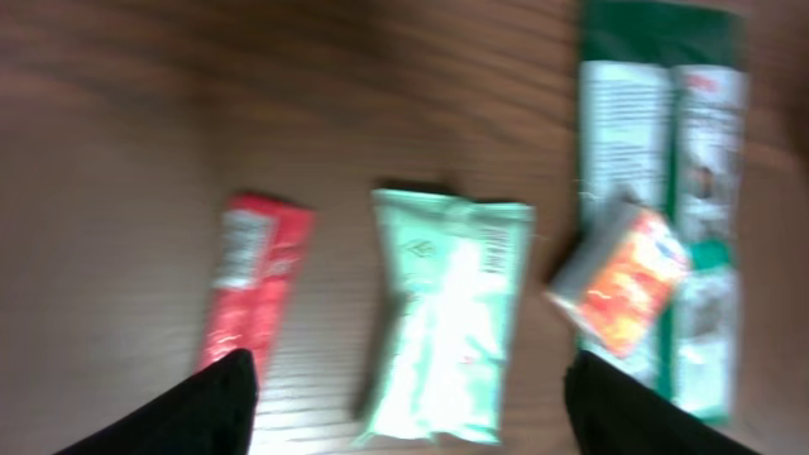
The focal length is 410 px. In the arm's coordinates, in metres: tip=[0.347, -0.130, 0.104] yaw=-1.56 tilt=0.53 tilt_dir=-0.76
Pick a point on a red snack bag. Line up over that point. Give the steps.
Red snack bag: at (268, 225)
Where the gripper would land: (316, 278)
Offset right in the picture: about -0.023 m
Offset up in the picture: about 0.026 m
Picture right, in the arm's axes = (cos(yaw), sin(yaw)) = (cos(-1.56), sin(-1.56)) = (0.011, -1.000)
Picture up, in the arm's axes = (-sin(yaw), cos(yaw)) = (1.000, 0.011)
Move = offset right * picture right + offset up * picture up = -0.023 * (0.011, -1.000) + 0.026 * (1.000, 0.011) = (0.026, 0.023) m
Target = tip + move = (0.347, -0.130) + (0.026, 0.023) = (0.373, -0.107) m
Length of the move = sqrt(0.026^2 + 0.023^2) = 0.035 m
Lined up before the move (within 0.02 m)? 0.035 >= 0.02, so no
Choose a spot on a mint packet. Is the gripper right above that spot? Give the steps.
Mint packet: at (456, 240)
Where the gripper would land: (316, 278)
Offset right in the picture: about 0.062 m
Offset up in the picture: about 0.019 m
Picture right, in the arm's axes = (cos(yaw), sin(yaw)) = (cos(-1.56), sin(-1.56)) = (0.011, -1.000)
Picture up, in the arm's axes = (-sin(yaw), cos(yaw)) = (1.000, 0.011)
Move = offset right * picture right + offset up * picture up = 0.062 * (0.011, -1.000) + 0.019 * (1.000, 0.011) = (0.020, -0.062) m
Target = tip + move = (0.347, -0.130) + (0.020, -0.062) = (0.367, -0.192) m
Length of the move = sqrt(0.020^2 + (-0.062)^2) = 0.065 m
Lined up (within 0.02 m)? 0.065 >= 0.02, so no
